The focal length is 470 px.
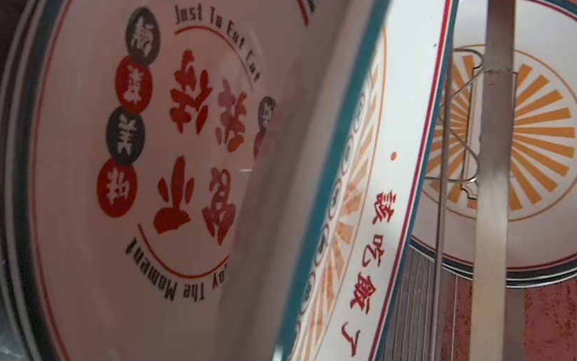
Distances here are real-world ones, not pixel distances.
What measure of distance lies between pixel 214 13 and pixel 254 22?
32 millimetres

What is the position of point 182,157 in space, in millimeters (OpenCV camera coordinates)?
(-42, -9, 180)

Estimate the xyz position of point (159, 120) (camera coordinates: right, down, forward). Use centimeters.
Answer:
(-4.7, -2.0, 16.6)

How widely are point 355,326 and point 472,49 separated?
204 mm

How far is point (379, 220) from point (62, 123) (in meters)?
0.147

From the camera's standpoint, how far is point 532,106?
1.089ft

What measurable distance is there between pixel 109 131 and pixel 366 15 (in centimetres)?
9.9

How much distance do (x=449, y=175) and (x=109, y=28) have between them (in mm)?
244

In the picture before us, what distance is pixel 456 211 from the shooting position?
321 mm

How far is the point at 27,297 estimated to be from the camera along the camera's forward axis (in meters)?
0.102

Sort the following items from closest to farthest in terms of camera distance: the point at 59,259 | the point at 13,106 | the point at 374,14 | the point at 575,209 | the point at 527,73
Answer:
the point at 374,14 → the point at 13,106 → the point at 59,259 → the point at 575,209 → the point at 527,73

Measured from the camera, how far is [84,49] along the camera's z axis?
12.6 cm

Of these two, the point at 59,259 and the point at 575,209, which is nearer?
the point at 59,259

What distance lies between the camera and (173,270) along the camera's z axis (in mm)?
179

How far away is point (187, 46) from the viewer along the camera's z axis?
0.586 ft

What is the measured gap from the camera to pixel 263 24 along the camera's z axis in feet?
0.742

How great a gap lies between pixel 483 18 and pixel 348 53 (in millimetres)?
308

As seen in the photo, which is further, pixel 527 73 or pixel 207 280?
pixel 527 73

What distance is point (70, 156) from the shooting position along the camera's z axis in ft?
0.413

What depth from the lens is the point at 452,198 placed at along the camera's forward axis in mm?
323

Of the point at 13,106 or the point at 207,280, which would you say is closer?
the point at 13,106

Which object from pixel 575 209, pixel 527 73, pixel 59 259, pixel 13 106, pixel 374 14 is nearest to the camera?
pixel 374 14

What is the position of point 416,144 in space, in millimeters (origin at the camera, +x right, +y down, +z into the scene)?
(55, -16, 227)
